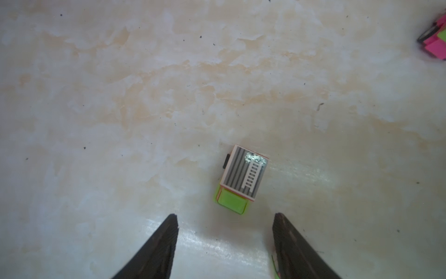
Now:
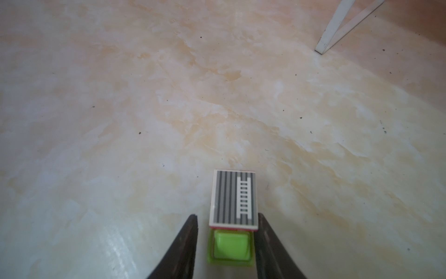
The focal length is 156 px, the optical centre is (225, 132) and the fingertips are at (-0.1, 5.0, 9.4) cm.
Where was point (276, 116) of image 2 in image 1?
[180, 50]
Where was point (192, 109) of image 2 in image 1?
[110, 96]
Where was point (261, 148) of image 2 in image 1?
[183, 87]
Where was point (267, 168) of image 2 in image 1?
[196, 99]
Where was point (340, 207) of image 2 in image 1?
[256, 88]
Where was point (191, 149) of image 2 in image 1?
[132, 128]
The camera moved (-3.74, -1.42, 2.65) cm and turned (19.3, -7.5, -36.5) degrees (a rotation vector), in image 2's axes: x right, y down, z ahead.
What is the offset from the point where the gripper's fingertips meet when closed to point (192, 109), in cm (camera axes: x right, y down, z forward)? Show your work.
In image 1: (110, 96)
Lens distortion: small, but non-square pixels can throw off triangulation
Depth ≈ 15.9 cm
Right of the camera = (x − centre x) × depth / focal length = (192 − 225) × 15.9 / 156 = -3.4 cm
Down from the camera = (y − centre y) × depth / focal length = (109 − 132) × 15.9 / 156 = -2.3 cm
Offset = (right, down, depth) − fingertips = (-3.4, -2.3, 15.9) − (-0.1, 5.0, 9.4) = (-3.3, -7.3, 6.5) cm
Between the fingers? no
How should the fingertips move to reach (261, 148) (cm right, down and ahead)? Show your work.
In image 1: (183, 87)
Lens distortion: small
With the camera's turn undone = (183, 87) rotated by (-19.3, 7.5, 36.5) degrees = (222, 129)
Shift in x = 222 − 261 = -39 px
Pixels from centre = 222 − 225 = -3 px
Depth = (focal length × move right − pixels from centre × move ahead) / shift = (156 × (-3.74) − (-3) × 2.65) / (-39) = (-583.44 − (-7.95)) / (-39) = -575.49 / (-39) = 14.8 cm
Right of the camera = (x − centre x) × depth / focal length = (261 − 225) × 14.8 / 156 = 3.4 cm
Down from the camera = (y − centre y) × depth / focal length = (148 − 132) × 14.8 / 156 = 1.5 cm
Offset = (right, down, depth) − fingertips = (3.4, 1.5, 14.8) − (-0.1, 5.0, 9.4) = (3.5, -3.5, 5.4) cm
Between the fingers? no
